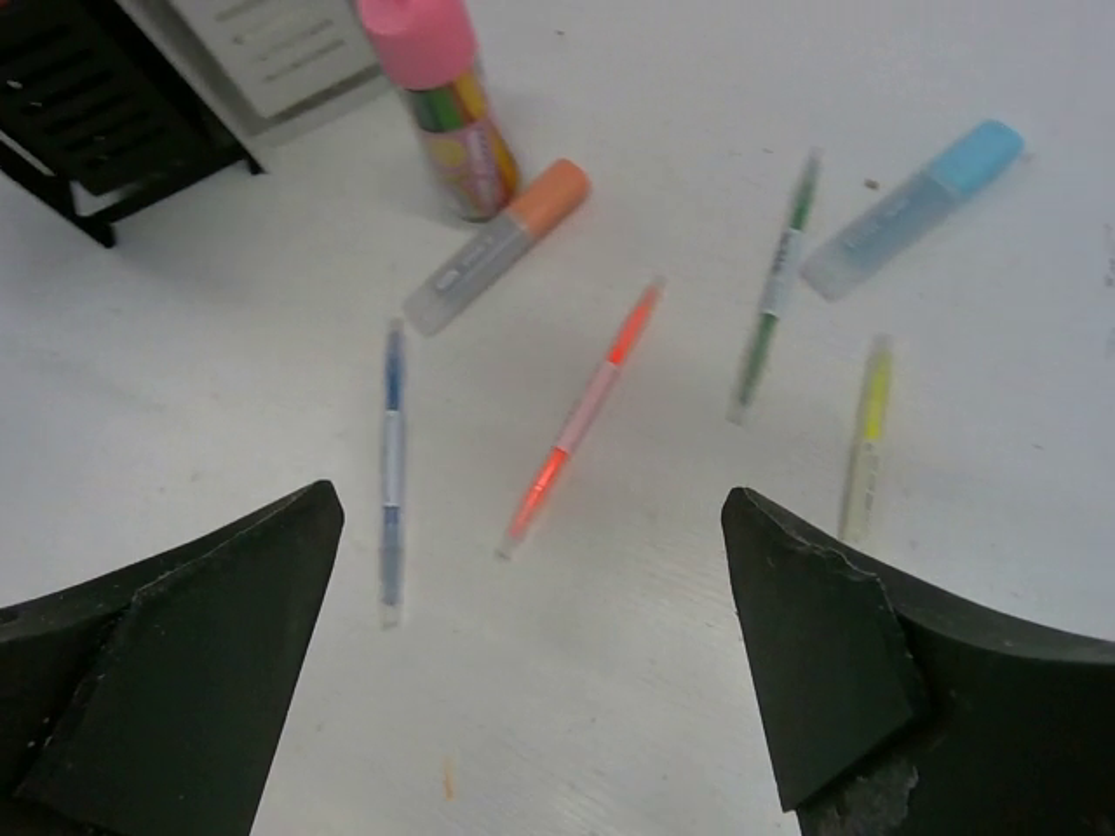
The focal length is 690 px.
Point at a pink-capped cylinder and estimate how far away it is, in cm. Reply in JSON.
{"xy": [424, 39], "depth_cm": 26.5}
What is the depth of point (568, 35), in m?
0.409
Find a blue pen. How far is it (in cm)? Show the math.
Location: (392, 457)
Edges: (391, 323), (391, 626)
Apparent span = 626 - 323 = 303 px
Physical span ≈ 15.4 cm
Depth = focal length * physical span / apparent span = 690 * 15.4 / 303 = 35.1 cm
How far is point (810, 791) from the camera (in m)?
0.100
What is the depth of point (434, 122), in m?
0.307
